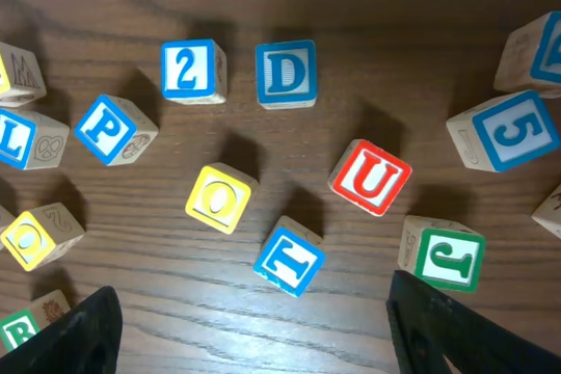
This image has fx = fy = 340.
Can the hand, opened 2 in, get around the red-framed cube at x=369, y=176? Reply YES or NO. YES
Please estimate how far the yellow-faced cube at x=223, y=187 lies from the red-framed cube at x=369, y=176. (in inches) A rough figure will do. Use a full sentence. The straight-line distance between the yellow-faced cube at x=223, y=187 and the red-framed cube at x=369, y=176 is 3 in.
